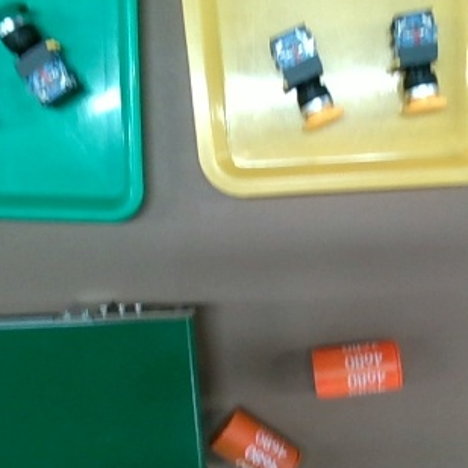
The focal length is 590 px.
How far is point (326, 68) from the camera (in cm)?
51.2
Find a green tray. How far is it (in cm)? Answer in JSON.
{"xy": [52, 164], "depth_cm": 51.9}
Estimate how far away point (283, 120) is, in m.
0.520
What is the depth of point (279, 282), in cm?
55.6
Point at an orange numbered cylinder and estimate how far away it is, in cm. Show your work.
Position in the image: (365, 368)
Edge pixels: (314, 374), (400, 364)
Size in the image = √((400 - 314)² + (374 - 364)²) = 87 px
True size ≈ 8.0 cm
Distance from the camera = focal length × true size / size in the image = 590 × 8.0 / 87 = 54.3 cm
